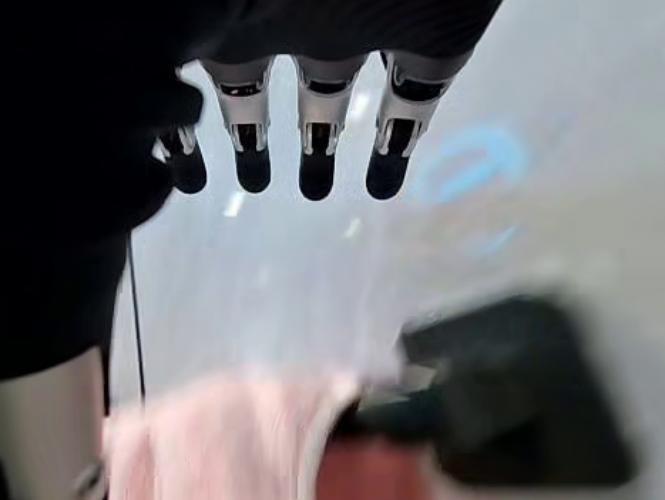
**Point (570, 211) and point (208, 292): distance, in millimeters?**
approximately 313 millimeters

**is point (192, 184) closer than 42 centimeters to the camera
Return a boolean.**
true

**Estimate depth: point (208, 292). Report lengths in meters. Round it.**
approximately 0.42 meters

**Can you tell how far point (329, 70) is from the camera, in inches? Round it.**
approximately 5 inches

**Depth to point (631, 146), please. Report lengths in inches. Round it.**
approximately 8 inches

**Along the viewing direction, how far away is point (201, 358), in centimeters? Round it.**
approximately 41 centimeters

